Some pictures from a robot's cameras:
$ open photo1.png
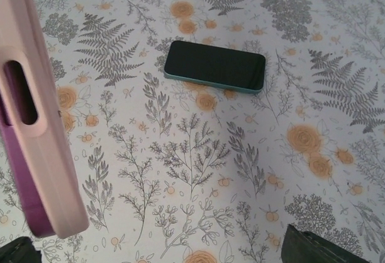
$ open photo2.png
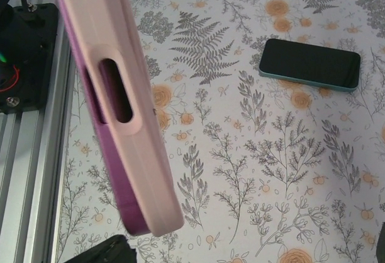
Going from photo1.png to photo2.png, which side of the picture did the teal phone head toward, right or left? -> right
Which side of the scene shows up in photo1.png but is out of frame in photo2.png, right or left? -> right
